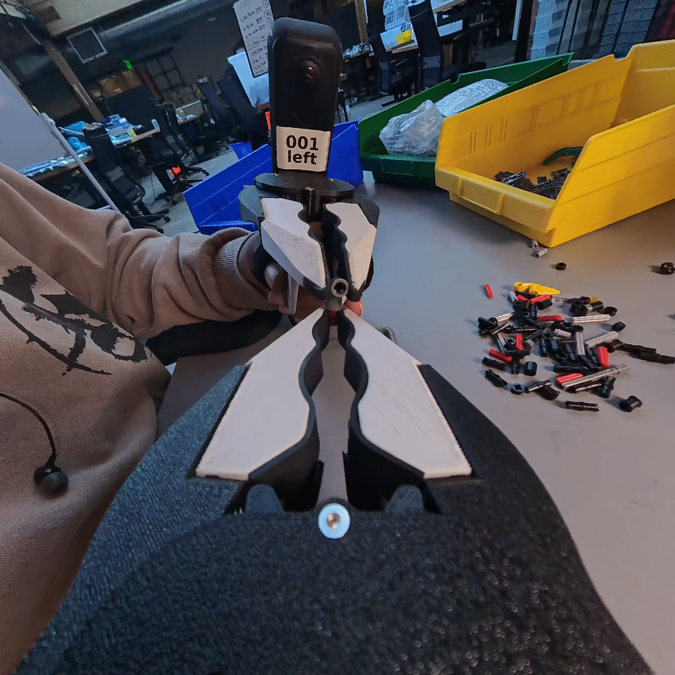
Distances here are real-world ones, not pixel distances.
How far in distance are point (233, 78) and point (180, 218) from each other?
1.651 metres

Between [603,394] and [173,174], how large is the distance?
571.9cm

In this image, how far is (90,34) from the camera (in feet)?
15.796

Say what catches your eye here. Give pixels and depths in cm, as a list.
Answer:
- red pin (332, 318): 13.4 cm
- blue bin (219, 193): 51.7 cm
- green bin (402, 160): 46.3 cm

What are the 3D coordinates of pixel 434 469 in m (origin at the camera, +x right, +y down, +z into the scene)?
(0.022, 0.030, 0.064)

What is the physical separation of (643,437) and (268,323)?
0.997 ft

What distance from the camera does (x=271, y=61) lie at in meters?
0.171

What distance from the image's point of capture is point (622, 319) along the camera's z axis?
0.217 metres

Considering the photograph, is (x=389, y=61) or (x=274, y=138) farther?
(x=389, y=61)

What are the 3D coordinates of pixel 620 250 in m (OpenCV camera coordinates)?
(0.268, -0.082, 0.268)

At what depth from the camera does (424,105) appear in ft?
1.345

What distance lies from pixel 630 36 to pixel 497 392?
5.768 metres

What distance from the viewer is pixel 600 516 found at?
0.143 metres

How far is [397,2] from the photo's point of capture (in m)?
3.927

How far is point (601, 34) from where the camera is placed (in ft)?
11.656

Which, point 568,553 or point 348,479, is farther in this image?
point 348,479

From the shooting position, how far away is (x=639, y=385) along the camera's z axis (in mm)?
181

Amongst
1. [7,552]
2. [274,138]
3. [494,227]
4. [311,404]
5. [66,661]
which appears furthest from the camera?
[494,227]
